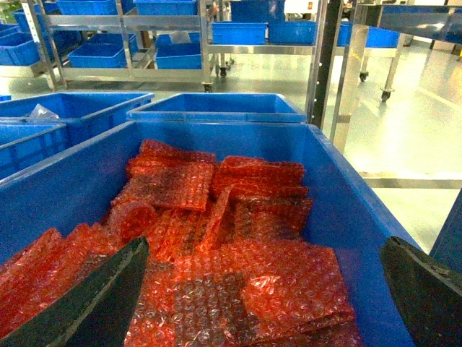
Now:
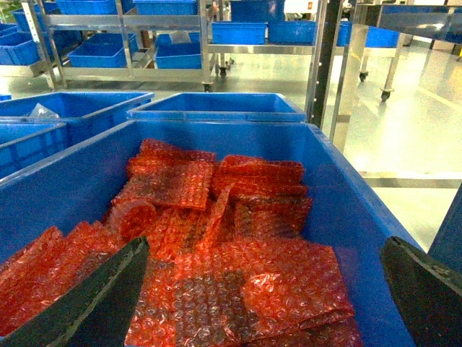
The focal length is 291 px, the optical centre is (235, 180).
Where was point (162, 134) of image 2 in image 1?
[161, 134]
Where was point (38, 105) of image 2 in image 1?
[38, 105]
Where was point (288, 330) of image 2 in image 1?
[288, 333]
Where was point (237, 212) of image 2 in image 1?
[236, 213]
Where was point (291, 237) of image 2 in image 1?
[291, 238]
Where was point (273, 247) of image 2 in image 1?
[273, 249]
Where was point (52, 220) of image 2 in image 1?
[51, 221]
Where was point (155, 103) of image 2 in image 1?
[155, 103]
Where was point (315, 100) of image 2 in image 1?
[315, 100]
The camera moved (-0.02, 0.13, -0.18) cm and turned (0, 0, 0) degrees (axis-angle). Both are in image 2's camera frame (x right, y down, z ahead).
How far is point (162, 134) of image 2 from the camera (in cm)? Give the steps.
Match in image 1: (161, 134)
Lens distortion: small
With the camera's turn undone = (161, 134) rotated by (0, 0, 0) degrees = (161, 134)
Shift in x = 161 - 162 = -1 px, too small to triangulate
Depth: about 54.6 cm
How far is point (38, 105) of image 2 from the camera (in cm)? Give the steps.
Match in image 1: (38, 105)
Lens distortion: small
With the camera's turn undone = (38, 105) rotated by (0, 0, 0) degrees = (38, 105)
Shift in x = 38 - 38 = 0 px, too small to triangulate
Depth: about 80.4 cm
